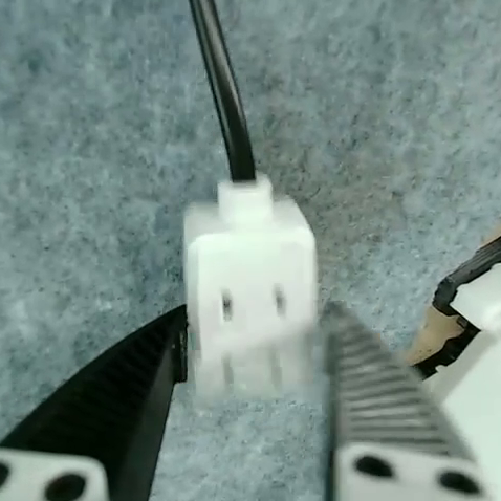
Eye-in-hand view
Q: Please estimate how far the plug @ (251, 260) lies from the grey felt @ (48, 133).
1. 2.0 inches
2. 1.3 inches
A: 1
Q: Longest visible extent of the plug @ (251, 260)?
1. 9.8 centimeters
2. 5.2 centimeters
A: 2
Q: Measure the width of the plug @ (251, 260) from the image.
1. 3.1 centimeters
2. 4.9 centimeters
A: 1
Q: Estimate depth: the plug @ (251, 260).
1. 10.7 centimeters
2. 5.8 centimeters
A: 1
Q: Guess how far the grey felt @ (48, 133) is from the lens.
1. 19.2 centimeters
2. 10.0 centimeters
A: 2
